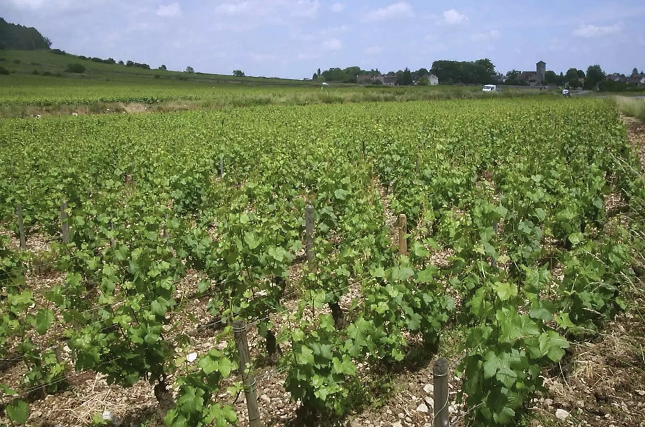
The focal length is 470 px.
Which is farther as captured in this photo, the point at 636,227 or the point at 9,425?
the point at 636,227

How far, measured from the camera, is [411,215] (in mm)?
7898

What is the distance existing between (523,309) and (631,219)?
8.78 ft

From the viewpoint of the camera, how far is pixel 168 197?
28.3ft

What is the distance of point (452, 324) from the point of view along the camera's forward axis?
5.86 meters

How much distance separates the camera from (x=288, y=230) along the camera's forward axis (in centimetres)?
656

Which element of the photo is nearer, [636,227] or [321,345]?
[321,345]

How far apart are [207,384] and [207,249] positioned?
279cm

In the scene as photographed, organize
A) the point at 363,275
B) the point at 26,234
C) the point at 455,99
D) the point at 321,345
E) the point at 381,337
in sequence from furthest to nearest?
the point at 455,99
the point at 26,234
the point at 363,275
the point at 381,337
the point at 321,345

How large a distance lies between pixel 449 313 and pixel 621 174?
5.82m

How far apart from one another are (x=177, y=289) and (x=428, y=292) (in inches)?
167

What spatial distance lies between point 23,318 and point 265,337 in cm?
364

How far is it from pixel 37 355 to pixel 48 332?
5.78ft

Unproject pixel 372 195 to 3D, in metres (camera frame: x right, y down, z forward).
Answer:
(0.99, -0.36, 9.40)

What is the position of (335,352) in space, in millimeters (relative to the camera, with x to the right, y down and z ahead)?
(110, 1166, 3941)

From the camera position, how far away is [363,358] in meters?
4.45

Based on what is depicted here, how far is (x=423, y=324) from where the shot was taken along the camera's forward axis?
493cm

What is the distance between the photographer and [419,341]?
18.2ft

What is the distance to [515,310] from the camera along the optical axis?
3.63 metres

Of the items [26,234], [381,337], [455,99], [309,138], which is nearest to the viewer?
[381,337]

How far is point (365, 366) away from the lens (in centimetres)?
505

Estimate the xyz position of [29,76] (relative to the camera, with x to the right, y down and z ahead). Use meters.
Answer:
(-44.63, -20.89, 71.62)

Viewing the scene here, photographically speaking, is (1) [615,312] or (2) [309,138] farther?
(2) [309,138]
